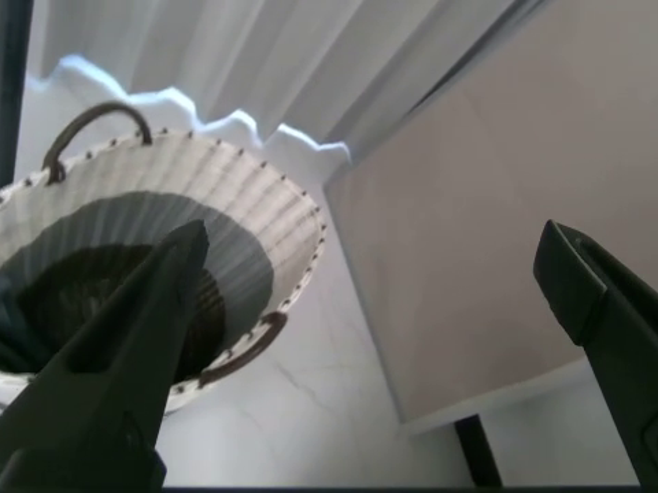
Find the real distance, not the image one, between point column 542, row 169 and point column 554, row 197.
0.074 metres
Find the real distance, not the image one, between point column 592, row 63 and point column 509, row 97.
0.186 metres
Find the real distance, not the image one, between point column 496, row 49 and point column 104, row 269.
1.019 metres
Which is more close to camera, point column 554, row 197 or point column 104, row 269?
Point column 104, row 269
Report the depth value at point column 509, row 97.
1.055 metres
Can you tell if point column 496, row 49 is more than 2.5 metres away from the camera? Yes or no?
No
How much distance separates the camera from point column 657, row 144?
0.821 metres
